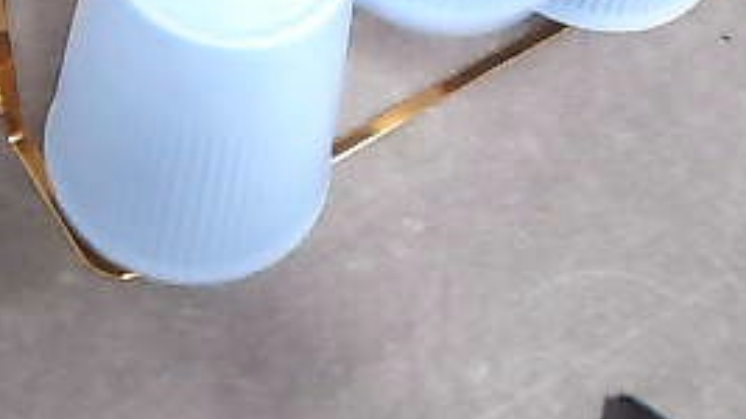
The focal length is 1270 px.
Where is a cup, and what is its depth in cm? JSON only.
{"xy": [194, 115], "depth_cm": 24.6}
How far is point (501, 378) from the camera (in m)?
0.40
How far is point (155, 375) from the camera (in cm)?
38.7
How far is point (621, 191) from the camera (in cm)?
43.3
